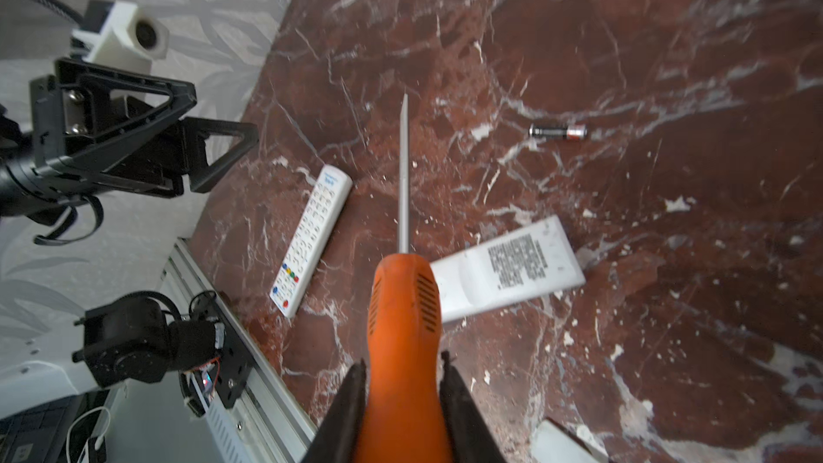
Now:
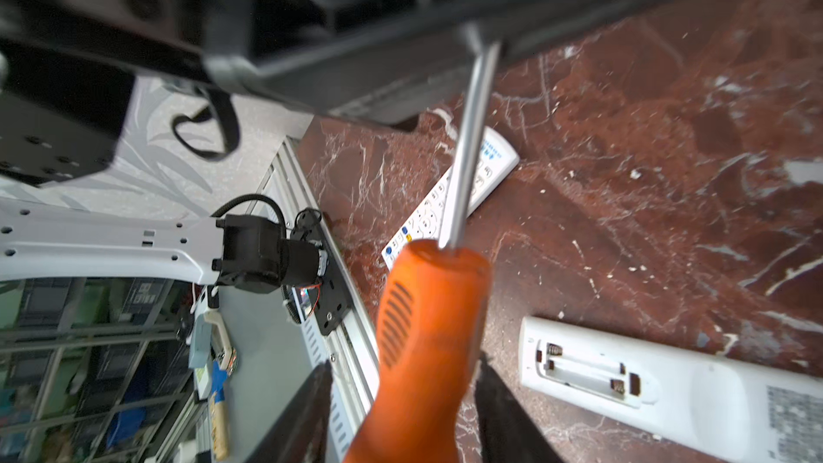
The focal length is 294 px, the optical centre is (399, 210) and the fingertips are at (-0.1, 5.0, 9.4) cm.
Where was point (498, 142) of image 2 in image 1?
[334, 172]
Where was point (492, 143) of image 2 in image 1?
[332, 175]
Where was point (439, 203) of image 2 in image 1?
[305, 231]
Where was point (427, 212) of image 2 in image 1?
[298, 243]
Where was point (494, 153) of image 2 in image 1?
[333, 180]
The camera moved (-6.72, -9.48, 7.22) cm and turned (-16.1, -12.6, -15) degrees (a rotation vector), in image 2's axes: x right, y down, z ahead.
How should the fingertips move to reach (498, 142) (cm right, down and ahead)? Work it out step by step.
Match in image 1: (334, 172)
Lens distortion: small
Corrected for the turn = (334, 172) rotated by (16.1, 12.6, 15) degrees = (421, 76)
Disparity in x = 421 − 498 = -77 px
Pixels from centre = 421 − 399 = 22 px
Depth = (focal length × move right − pixels from centre × move ahead) ÷ disparity = (294 × (-6.72) − 22 × 7.22) ÷ (-77) = (-1975.68 − 158.84) ÷ (-77) = -2134.52 ÷ (-77) = 27.7 cm
Right of the camera ≈ 9.4 cm
Down from the camera ≈ -6.0 cm
From the fingertips = (right, down, depth) − fingertips = (9.4, -6.0, 27.7) − (-0.1, 5.0, 9.4) = (9.5, -11.0, 18.3) cm
If I closed now, would that point be between the fingertips? no
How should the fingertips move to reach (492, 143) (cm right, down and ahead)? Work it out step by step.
Match in image 1: (332, 175)
Lens distortion: small
Corrected for the turn = (332, 175) rotated by (16.1, 12.6, 15) degrees = (418, 79)
Disparity in x = 418 − 492 = -74 px
Pixels from centre = 418 − 399 = 19 px
Depth = (focal length × move right − pixels from centre × move ahead) ÷ disparity = (294 × (-6.72) − 19 × 7.22) ÷ (-74) = (-1975.68 − 137.18) ÷ (-74) = -2112.86 ÷ (-74) = 28.6 cm
Right of the camera ≈ 9.1 cm
Down from the camera ≈ -6.1 cm
From the fingertips = (right, down, depth) − fingertips = (9.1, -6.1, 28.6) − (-0.1, 5.0, 9.4) = (9.2, -11.1, 19.2) cm
If I closed now, would that point be between the fingertips? no
